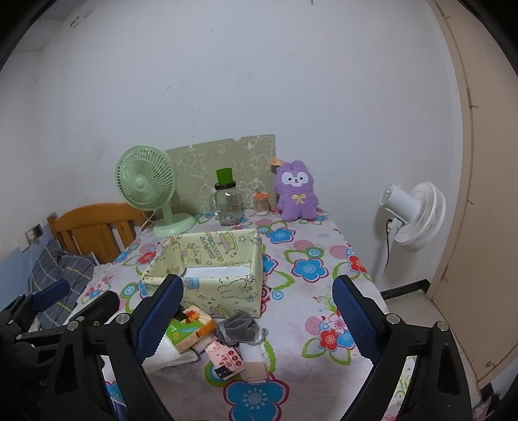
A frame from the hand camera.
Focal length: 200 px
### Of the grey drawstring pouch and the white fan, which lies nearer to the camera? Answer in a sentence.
Of the white fan and the grey drawstring pouch, the one nearer the lens is the grey drawstring pouch.

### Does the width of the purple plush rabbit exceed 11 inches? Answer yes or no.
no

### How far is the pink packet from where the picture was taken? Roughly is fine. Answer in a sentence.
In this image, the depth of the pink packet is roughly 9 inches.

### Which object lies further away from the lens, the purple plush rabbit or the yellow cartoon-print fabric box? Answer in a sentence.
Between the purple plush rabbit and the yellow cartoon-print fabric box, the object deeper in the scene is the purple plush rabbit.

